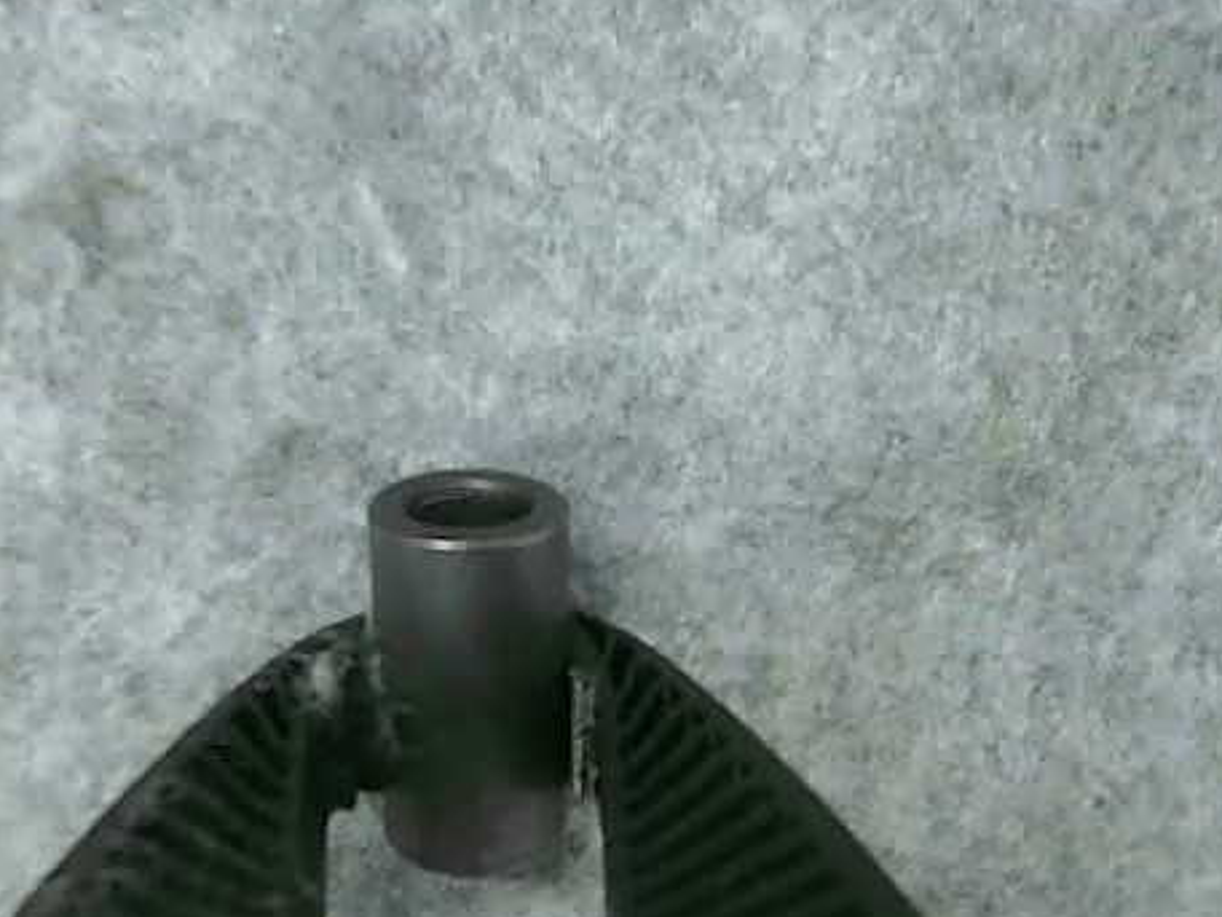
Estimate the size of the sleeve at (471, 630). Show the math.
Actual size ≈ 3.9 cm
Edges: (471, 470), (471, 875)
Size in pixels = 875 - 470 = 405 px
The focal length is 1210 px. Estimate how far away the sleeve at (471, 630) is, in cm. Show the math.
Depth = focal length · actual size / size in pixels = 1210 · 3.9 / 405 = 11.7 cm
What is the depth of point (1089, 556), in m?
0.140
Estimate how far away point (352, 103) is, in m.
0.120
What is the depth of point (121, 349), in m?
0.117
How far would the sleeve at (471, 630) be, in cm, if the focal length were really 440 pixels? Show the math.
Depth = focal length · actual size / size in pixels = 440 · 3.9 / 405 = 4.2 cm
